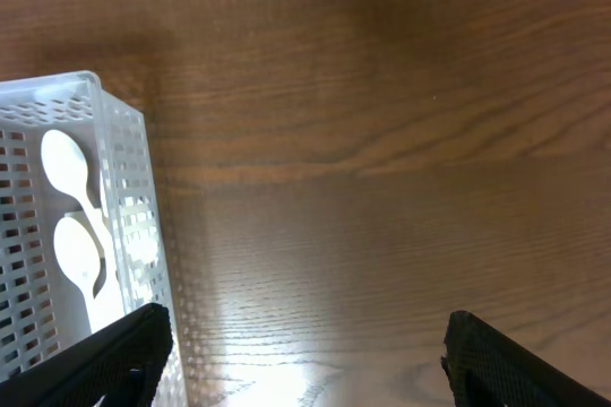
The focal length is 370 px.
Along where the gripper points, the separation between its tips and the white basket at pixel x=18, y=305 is 16.0 centimeters.
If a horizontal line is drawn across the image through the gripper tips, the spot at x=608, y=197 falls above it.
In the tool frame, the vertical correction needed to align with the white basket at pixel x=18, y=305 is 12.8 centimeters down.
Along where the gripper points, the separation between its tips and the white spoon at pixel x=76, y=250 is 19.9 centimeters.
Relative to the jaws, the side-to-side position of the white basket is 23.4 centimeters to the left.
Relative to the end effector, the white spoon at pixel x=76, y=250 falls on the left.
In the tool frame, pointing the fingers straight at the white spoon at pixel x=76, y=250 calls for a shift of 20.2 centimeters to the left and 10.0 centimeters down.
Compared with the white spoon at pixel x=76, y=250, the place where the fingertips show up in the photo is lower.
